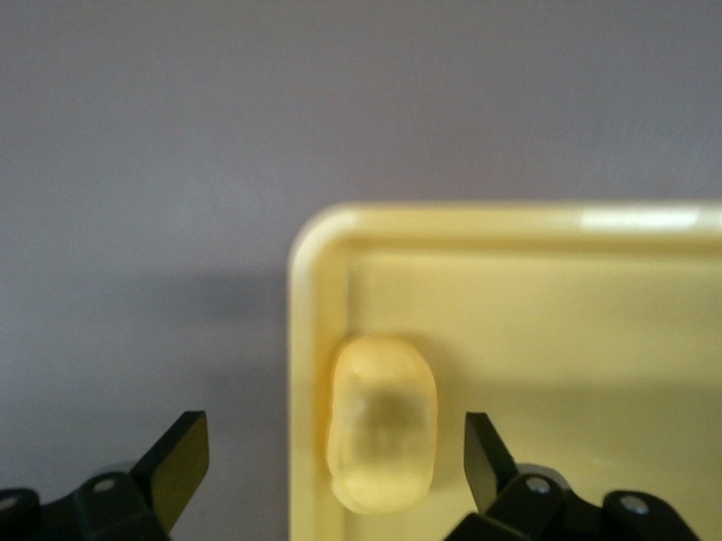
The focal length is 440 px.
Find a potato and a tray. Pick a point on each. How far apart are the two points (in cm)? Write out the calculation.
Potato: at (380, 437), depth ≈ 23.3 cm
Tray: at (473, 225), depth ≈ 22.6 cm
Difference in the image plane ≈ 12.2 cm
Depth difference = 23.3 - 22.6 = 0.7 cm
Total distance = √(difference in the image plane² + depth difference²) = √(12.2² + 0.7²) = 12.2 cm
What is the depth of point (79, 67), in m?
0.316
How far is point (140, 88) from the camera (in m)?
0.303
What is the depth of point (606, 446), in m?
0.239
